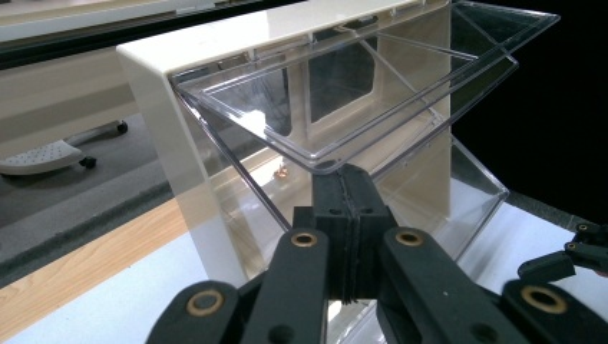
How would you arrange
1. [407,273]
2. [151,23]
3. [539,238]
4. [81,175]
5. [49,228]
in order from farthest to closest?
[81,175], [49,228], [151,23], [539,238], [407,273]

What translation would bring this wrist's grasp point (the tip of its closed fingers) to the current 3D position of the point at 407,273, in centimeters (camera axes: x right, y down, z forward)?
(1.1, 1.2, -5.2)

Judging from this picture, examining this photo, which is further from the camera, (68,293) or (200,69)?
(68,293)

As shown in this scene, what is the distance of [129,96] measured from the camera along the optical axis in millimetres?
1228

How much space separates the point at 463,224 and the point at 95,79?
1.285 metres

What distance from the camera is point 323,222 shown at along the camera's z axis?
8.1 cm

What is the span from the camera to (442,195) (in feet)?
1.231

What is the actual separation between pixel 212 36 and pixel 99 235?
1.277 m

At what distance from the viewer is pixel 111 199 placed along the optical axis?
52.16 inches

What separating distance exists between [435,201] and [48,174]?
1.772 m

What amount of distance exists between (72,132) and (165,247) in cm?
107.3

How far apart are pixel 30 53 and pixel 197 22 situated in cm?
41.4

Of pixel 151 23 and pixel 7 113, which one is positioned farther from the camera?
pixel 7 113

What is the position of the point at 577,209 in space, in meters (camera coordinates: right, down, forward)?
(0.953, 0.131, 1.078)

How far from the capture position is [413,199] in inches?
16.09

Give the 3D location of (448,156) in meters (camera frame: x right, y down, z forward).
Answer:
(0.157, -0.017, 0.340)

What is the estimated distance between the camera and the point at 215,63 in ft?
0.513

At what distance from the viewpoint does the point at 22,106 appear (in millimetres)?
1032

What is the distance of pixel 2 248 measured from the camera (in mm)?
1144

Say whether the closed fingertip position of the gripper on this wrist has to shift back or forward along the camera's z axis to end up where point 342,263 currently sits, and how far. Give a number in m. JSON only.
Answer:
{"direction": "back", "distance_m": 0.030}

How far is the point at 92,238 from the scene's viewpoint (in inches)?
45.87

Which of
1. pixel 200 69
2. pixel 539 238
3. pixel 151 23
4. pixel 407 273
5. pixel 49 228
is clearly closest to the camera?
pixel 407 273

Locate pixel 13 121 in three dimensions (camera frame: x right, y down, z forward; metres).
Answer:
(-0.972, -0.172, 1.034)

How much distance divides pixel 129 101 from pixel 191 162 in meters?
1.284

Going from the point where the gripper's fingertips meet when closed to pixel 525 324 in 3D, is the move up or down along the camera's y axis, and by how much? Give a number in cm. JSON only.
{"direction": "down", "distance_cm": 1.8}

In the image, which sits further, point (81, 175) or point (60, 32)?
point (81, 175)

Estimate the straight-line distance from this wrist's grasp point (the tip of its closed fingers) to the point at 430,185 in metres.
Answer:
0.303
